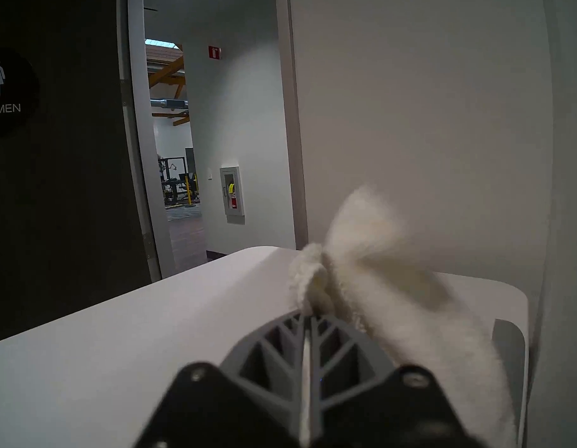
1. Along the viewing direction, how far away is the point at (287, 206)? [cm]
285.5 centimetres.
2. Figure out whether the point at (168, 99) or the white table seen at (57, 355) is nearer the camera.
The white table seen at (57, 355).
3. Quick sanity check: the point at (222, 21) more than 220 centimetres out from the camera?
Yes.
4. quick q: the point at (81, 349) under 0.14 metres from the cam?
No.
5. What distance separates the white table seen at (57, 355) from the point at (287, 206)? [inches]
102.3 inches.
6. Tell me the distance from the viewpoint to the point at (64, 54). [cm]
98.2 centimetres.
